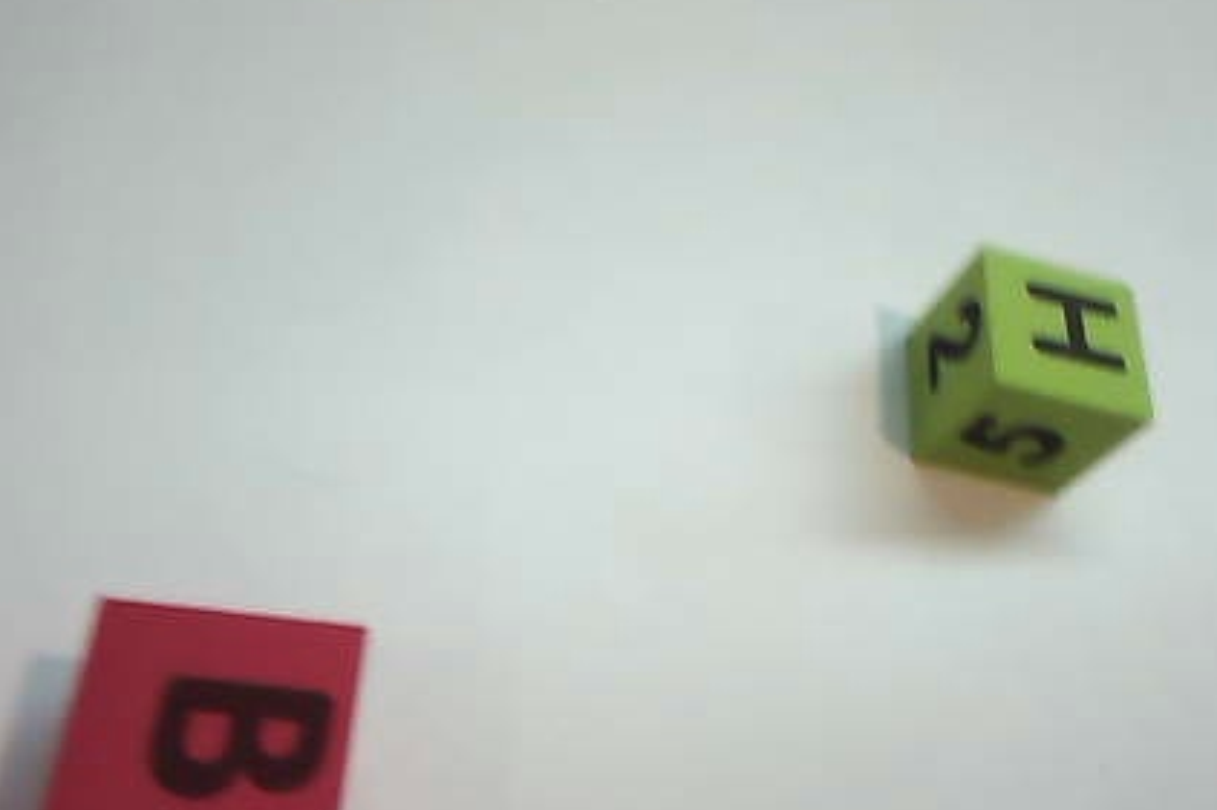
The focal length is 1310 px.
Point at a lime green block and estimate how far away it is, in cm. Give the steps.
Location: (1028, 370)
Endpoints: (909, 342), (1150, 401)
Size in pixels = √((1150 − 909)² + (401 − 342)²) = 248 px
Actual size ≈ 7.4 cm
Depth = focal length × actual size ÷ size in pixels = 1310 × 7.4 ÷ 248 = 39.1 cm
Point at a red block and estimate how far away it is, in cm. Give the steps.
Location: (209, 733)
Endpoints: (61, 752), (338, 791)
Size in pixels = √((338 − 61)² + (791 − 752)²) = 280 px
Actual size ≈ 4.9 cm
Depth = focal length × actual size ÷ size in pixels = 1310 × 4.9 ÷ 280 = 22.9 cm
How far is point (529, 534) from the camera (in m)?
0.342
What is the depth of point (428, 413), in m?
0.352
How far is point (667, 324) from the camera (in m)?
0.396
